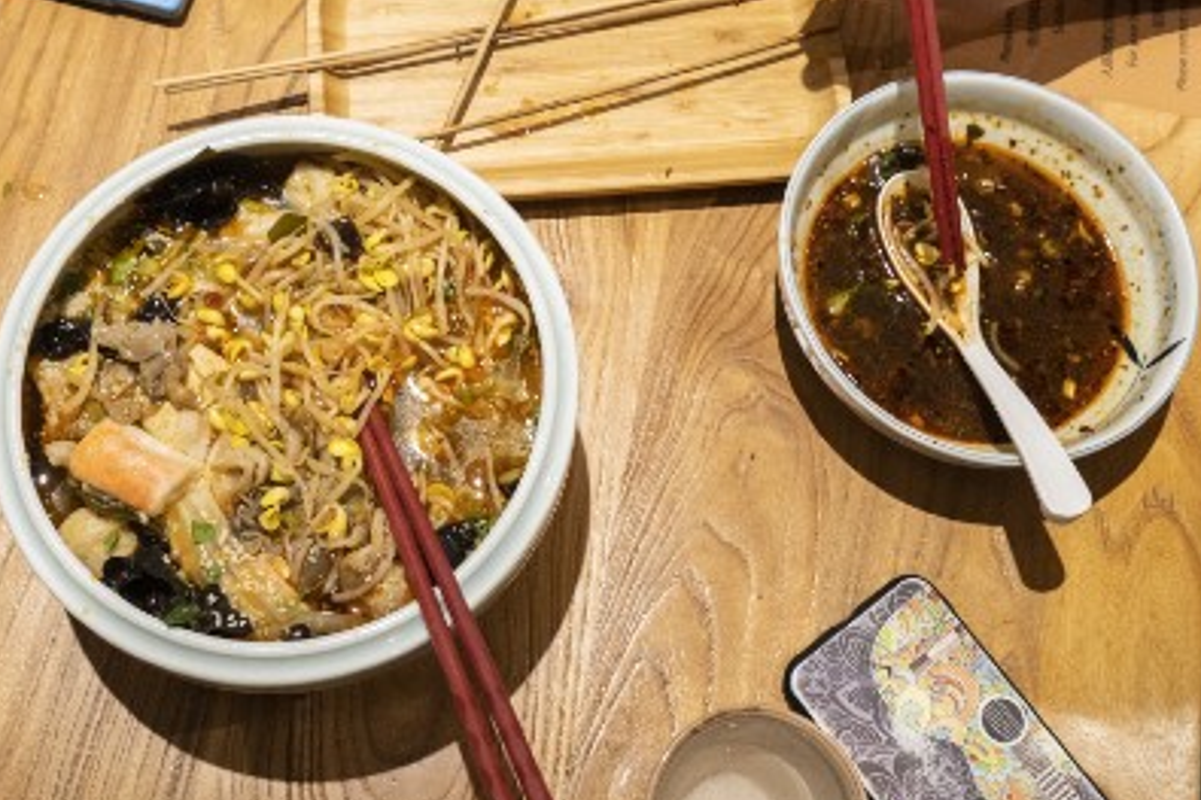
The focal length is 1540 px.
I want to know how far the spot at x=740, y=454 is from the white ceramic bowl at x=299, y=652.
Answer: Estimated: 22 cm.
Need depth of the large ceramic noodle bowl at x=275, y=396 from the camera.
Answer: 62 cm or so.
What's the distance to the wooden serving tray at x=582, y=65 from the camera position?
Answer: That's 75 cm.
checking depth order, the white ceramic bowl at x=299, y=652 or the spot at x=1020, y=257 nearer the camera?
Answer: The white ceramic bowl at x=299, y=652 is in front.
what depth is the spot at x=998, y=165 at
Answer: 70 cm from the camera.
